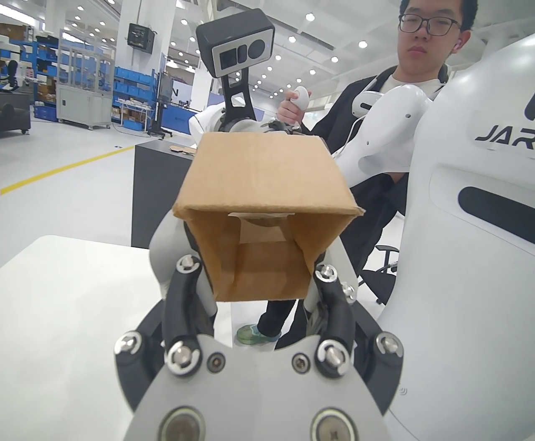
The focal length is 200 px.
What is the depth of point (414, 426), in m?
0.204
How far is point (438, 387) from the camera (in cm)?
18.9
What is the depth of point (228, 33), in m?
0.162
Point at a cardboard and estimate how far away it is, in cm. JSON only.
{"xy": [262, 202], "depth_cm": 7.7}
